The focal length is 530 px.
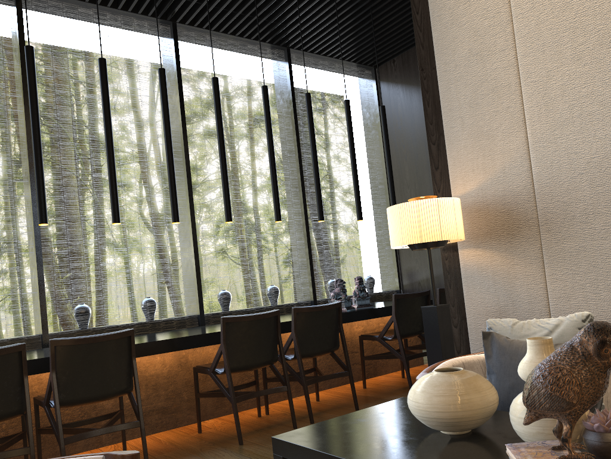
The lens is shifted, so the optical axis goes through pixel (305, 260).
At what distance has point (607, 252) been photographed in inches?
89.5

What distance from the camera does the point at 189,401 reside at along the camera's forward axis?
13.4 ft

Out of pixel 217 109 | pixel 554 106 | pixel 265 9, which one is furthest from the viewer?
pixel 265 9

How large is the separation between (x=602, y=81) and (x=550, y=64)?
27 centimetres

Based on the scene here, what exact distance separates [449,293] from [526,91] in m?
1.10

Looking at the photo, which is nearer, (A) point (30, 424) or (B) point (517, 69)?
(B) point (517, 69)

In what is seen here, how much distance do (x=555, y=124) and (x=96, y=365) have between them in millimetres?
2693

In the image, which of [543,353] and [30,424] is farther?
[30,424]

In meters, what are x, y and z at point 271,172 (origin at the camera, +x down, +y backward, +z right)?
(-0.81, -4.82, -0.31)

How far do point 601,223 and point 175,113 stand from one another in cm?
452

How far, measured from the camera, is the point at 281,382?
3744mm

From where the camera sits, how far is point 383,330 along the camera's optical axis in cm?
455

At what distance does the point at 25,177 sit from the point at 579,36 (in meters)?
4.57

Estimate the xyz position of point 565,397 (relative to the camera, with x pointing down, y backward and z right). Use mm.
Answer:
(259, -1002, 494)

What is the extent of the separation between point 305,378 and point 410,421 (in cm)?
245

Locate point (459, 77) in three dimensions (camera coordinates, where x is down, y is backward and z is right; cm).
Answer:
(-98, -283, 83)

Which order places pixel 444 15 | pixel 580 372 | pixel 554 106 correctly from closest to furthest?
pixel 580 372 → pixel 554 106 → pixel 444 15

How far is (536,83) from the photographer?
2.49 meters

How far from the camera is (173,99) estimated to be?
223 inches

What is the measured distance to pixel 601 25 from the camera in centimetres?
224

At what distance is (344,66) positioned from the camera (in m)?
7.29

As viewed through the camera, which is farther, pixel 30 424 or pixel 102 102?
pixel 102 102

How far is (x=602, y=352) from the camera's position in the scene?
39.2 inches
